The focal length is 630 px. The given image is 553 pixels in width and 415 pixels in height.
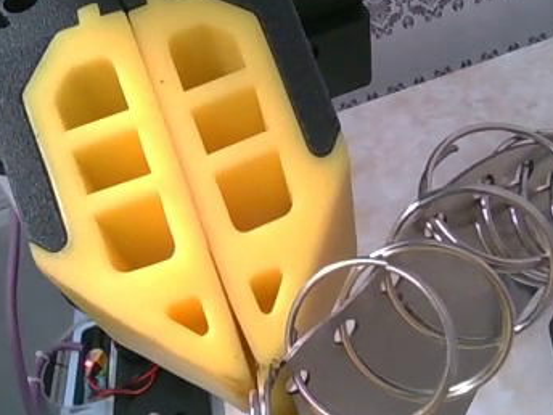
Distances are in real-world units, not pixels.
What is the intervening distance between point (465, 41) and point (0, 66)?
2.372 feet

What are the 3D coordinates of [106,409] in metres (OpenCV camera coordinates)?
(-0.126, 0.150, 0.466)

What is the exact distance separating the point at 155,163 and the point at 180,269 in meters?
0.017

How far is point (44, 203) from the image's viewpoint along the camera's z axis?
0.315ft

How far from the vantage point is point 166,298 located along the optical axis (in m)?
0.092

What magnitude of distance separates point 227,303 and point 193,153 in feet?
0.077

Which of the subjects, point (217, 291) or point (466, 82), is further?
point (466, 82)

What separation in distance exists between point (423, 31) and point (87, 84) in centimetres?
68.9

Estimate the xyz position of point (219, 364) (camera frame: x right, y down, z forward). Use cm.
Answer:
(-0.8, 2.3, 9.1)

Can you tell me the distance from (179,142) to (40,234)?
0.082 feet

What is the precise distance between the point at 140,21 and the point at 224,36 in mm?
14

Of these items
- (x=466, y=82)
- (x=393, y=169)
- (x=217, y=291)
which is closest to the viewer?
(x=217, y=291)

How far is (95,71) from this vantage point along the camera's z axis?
10.2cm

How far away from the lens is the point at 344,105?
29.99 inches

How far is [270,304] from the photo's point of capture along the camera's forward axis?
9.7cm

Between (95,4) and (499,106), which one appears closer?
(95,4)

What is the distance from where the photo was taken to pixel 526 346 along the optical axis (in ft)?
1.329

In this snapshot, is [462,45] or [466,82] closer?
[466,82]

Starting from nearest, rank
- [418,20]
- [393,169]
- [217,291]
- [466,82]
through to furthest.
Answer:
[217,291], [393,169], [466,82], [418,20]

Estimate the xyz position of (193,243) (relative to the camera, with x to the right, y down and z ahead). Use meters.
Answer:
(-0.012, 0.005, 0.094)

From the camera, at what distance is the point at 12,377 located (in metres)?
0.524

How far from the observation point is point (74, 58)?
0.330 ft

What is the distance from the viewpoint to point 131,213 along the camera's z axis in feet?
0.318
